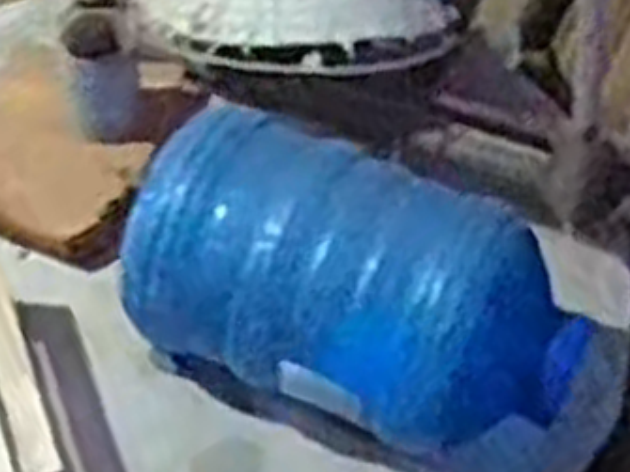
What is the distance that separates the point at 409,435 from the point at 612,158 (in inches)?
16.48

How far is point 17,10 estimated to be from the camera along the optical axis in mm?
2054

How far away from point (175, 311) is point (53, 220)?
283 millimetres

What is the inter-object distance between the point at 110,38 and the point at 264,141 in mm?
344

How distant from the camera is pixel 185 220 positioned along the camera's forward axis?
1.452m

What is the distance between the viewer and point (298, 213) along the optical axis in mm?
1452

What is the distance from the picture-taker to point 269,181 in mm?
1452

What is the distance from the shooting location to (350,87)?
164.3cm

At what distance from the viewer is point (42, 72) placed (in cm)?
185.6

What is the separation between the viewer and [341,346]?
1468 mm

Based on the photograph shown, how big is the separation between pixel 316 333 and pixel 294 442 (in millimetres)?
146

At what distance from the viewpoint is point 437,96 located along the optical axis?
1.669 metres

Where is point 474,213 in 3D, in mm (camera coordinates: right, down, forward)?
(159, -22, 1473)

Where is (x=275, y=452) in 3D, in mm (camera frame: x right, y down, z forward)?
(-42, 227, 1540)

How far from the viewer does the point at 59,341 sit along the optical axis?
1.627 metres

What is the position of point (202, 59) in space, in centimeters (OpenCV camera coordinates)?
(-12.9, -20.2, 167.3)
